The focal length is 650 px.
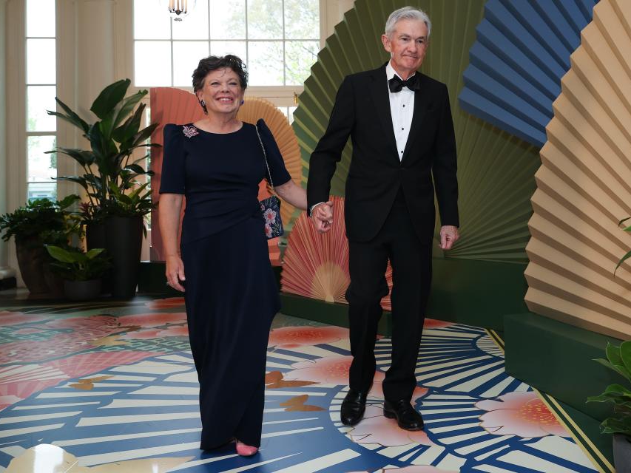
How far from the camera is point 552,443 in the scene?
2125mm

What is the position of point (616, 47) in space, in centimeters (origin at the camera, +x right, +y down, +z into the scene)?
(106, -66, 228)

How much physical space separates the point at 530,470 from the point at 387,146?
44.4 inches

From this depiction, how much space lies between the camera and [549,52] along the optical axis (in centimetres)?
322

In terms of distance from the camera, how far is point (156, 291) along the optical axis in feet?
20.3

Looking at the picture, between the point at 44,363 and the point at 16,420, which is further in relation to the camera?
the point at 44,363

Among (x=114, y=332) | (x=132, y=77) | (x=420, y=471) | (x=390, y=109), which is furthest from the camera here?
(x=132, y=77)

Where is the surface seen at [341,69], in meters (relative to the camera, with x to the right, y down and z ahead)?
(0.19, -1.21, 4.73)

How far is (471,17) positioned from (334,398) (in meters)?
2.44

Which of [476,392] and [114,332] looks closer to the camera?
[476,392]

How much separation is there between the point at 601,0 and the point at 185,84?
19.1 ft

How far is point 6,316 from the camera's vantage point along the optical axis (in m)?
4.99

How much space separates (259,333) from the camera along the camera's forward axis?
2.06m

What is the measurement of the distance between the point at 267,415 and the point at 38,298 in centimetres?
416

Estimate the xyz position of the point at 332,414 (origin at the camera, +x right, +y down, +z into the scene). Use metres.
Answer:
(0.06, 0.67, 2.45)

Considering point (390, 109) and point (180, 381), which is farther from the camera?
point (180, 381)

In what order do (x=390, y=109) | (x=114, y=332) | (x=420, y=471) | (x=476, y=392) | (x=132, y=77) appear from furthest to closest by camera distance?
(x=132, y=77)
(x=114, y=332)
(x=476, y=392)
(x=390, y=109)
(x=420, y=471)

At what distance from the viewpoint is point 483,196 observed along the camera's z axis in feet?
12.8

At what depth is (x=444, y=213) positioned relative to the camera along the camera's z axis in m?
2.37

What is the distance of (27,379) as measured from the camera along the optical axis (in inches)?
122

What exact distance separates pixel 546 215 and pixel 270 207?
45.2 inches

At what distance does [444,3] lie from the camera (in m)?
4.03

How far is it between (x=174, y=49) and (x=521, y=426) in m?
6.32
